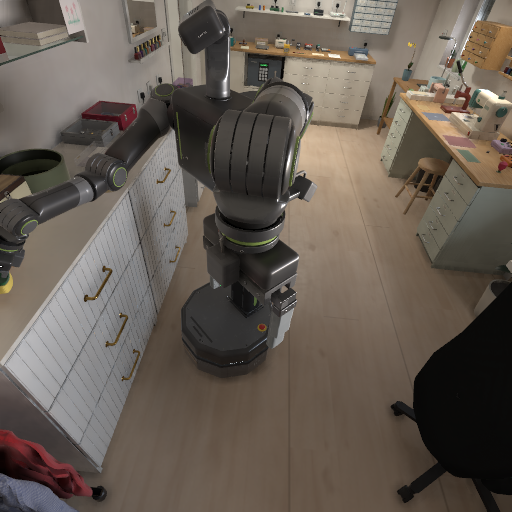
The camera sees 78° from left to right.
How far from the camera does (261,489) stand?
1.362 meters

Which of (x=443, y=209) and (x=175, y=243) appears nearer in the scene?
(x=175, y=243)

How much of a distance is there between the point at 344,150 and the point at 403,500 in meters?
3.605

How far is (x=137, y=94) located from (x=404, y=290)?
2.450 m

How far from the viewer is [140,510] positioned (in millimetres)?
1283

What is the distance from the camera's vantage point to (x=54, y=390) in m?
0.939

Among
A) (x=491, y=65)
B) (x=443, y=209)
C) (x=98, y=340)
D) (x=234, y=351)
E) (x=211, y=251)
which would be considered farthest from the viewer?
(x=491, y=65)

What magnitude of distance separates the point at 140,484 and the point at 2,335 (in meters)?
0.975

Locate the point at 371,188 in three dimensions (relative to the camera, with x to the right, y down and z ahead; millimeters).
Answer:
(1221, -713, 3344)

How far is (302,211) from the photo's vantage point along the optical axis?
2.939m

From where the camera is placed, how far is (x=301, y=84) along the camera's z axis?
13.848 feet

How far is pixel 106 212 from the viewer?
3.809ft

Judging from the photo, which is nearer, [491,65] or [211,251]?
[211,251]

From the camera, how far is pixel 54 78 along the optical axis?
4.839 feet

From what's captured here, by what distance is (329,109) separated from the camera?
4405 millimetres

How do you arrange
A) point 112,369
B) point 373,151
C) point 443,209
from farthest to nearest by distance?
point 373,151
point 443,209
point 112,369

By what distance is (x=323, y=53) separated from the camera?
412.9cm

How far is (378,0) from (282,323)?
4968 mm

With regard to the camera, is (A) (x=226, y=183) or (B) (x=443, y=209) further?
(B) (x=443, y=209)

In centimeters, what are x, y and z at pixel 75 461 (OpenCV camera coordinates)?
(-72.1, 82.1, 126.4)

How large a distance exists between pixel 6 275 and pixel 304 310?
1657 mm

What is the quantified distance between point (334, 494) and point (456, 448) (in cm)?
60.6

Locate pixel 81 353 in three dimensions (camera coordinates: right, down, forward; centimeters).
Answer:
(-59.0, 32.9, 106.9)
